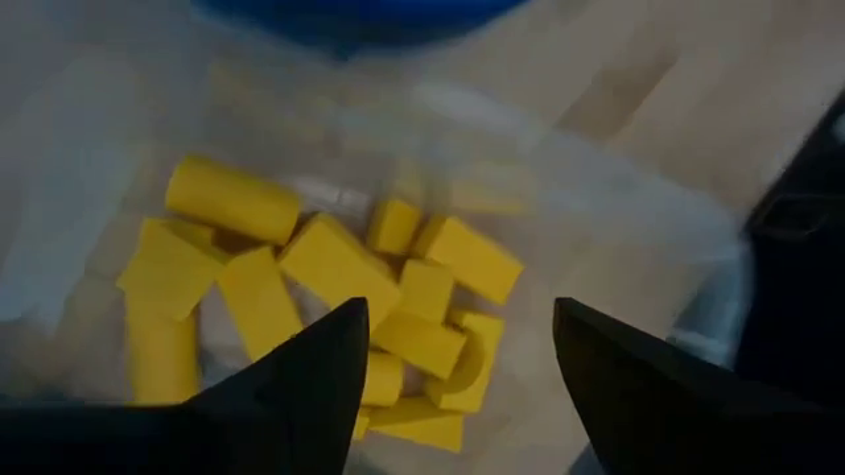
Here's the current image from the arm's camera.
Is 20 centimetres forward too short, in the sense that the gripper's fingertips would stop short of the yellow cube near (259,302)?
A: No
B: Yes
A
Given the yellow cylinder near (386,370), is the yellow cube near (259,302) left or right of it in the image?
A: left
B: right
A
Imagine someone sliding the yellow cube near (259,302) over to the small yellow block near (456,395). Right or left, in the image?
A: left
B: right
B
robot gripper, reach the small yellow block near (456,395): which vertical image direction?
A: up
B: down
B
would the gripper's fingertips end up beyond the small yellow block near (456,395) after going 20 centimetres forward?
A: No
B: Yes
B
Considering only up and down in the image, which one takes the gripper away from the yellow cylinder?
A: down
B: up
B
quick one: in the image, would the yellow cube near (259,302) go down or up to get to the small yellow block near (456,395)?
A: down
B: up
A
